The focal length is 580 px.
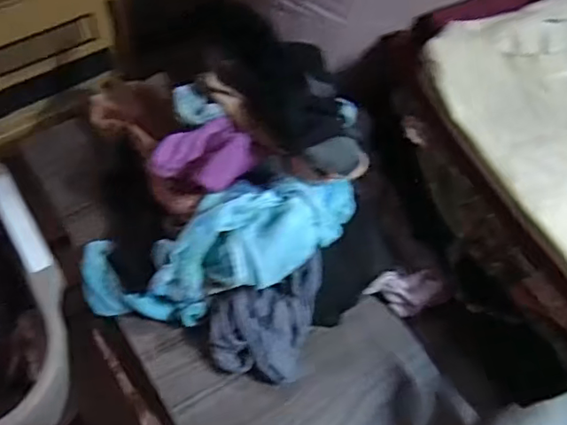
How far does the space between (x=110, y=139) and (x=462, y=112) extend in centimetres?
36.8

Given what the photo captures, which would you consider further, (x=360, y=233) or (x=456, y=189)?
(x=360, y=233)

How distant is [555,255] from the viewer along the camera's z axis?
464mm

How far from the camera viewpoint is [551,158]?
47.9 cm

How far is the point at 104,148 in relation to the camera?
2.069 feet

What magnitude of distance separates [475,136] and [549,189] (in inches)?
2.83

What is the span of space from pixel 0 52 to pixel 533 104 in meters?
0.572

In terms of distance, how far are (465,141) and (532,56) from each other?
3.75 inches

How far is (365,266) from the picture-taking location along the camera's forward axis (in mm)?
590

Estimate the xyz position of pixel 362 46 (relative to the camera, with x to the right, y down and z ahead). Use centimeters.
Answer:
(7.7, -16.2, 57.2)

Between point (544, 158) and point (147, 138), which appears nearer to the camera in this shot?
point (544, 158)

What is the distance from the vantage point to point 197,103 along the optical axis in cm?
55.5

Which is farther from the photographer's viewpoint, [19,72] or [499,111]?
[19,72]

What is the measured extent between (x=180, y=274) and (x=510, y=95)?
32.7cm

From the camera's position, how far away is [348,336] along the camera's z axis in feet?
1.901

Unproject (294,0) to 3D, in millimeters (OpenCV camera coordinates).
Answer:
(10, -196, 536)

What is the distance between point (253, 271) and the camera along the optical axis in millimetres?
490

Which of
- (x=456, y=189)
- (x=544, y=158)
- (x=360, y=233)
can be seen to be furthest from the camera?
(x=360, y=233)

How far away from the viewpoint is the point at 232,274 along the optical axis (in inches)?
19.32

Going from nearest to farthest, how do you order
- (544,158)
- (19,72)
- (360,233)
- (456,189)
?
(544,158), (456,189), (360,233), (19,72)

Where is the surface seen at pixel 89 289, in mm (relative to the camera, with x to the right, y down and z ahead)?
(-189, 76, 553)

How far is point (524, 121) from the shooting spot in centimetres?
49.7

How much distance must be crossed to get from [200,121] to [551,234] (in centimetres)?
31.5
